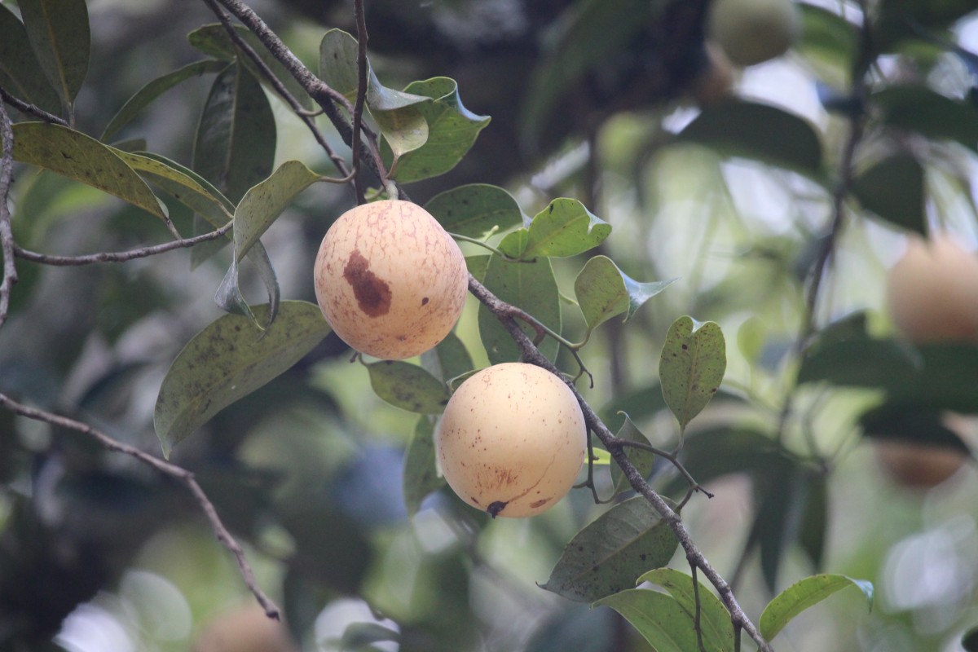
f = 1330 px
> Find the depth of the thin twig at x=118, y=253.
529mm.
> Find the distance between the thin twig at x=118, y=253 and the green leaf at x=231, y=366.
I'd say 68mm.
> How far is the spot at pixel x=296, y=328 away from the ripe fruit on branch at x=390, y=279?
It comes to 87mm.
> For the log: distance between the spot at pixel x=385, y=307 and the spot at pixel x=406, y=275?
About 15mm, straight-line.
